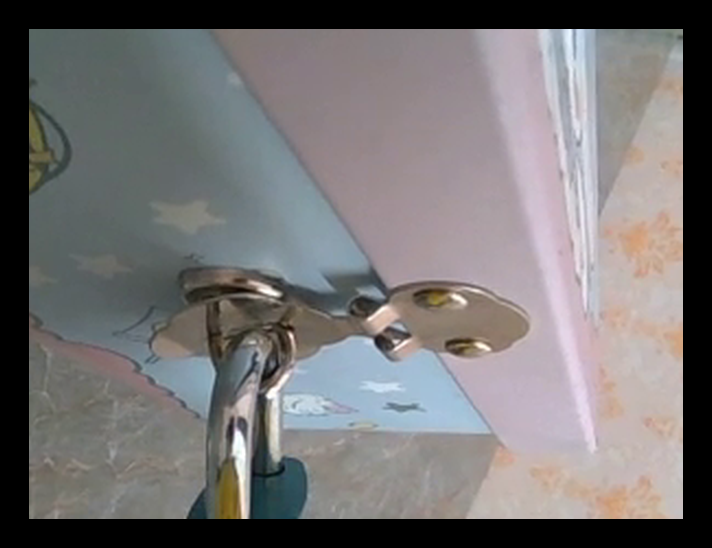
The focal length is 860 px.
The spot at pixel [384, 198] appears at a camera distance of 6.2 cm.
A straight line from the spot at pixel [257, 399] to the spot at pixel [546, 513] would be 67.8 cm long.
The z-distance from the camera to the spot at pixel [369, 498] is 43.3 cm.
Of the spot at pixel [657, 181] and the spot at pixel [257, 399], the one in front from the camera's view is the spot at pixel [257, 399].
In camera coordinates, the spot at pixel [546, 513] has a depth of 71.1 cm.
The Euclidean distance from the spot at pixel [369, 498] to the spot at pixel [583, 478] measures 33.3 cm.
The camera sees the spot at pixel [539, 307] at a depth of 7.9 cm.
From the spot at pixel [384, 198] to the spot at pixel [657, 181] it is 76.7 cm.
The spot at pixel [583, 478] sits 71.4 cm from the camera.
